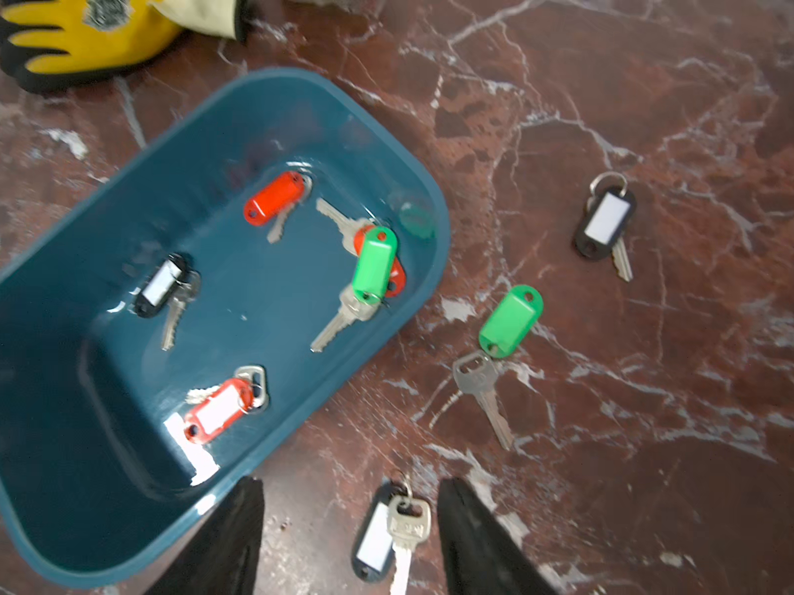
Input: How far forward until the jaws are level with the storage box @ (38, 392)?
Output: Approx. 3.4 inches
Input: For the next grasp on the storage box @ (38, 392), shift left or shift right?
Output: Left
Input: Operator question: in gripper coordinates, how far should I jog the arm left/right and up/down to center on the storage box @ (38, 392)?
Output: Left by 7.1 inches, down by 1.7 inches
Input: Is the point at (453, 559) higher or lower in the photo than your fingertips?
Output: Lower
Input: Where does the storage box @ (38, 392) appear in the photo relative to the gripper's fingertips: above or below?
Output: Above
